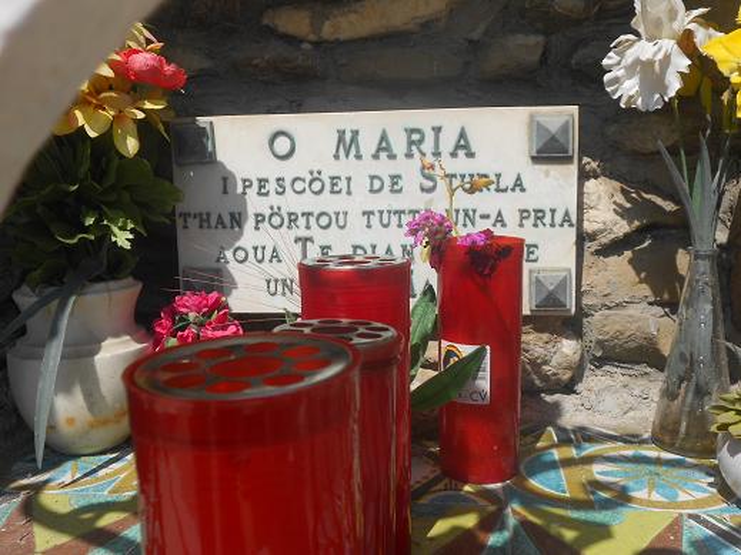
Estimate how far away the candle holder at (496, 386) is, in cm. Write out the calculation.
Endpoints: (496, 234), (492, 484)
True size: about 21.9 cm
Size in the image = sqrt((496 - 492)^2 + (484 - 234)^2) = 250 px
Focal length: about 680 px
Depth = focal length * true size / size in the image = 680 * 21.9 / 250 = 59.6 cm
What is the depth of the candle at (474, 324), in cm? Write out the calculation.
Endpoints: (496, 234), (492, 483)
True size: about 21.8 cm
Size in the image = sqrt((496 - 492)^2 + (483 - 234)^2) = 249 px
Depth = focal length * true size / size in the image = 680 * 21.8 / 249 = 59.5 cm
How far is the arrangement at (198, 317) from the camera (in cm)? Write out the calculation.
Endpoints: (152, 343), (242, 326)
True size: about 8.0 cm
Size in the image = sqrt((242 - 152)^2 + (343 - 326)^2) = 92 px
Depth = focal length * true size / size in the image = 680 * 8.0 / 92 = 59.1 cm
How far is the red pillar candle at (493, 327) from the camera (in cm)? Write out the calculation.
Endpoints: (494, 234), (494, 483)
True size: about 21.9 cm
Size in the image = 483 - 234 = 249 px
Depth = focal length * true size / size in the image = 680 * 21.9 / 249 = 59.8 cm
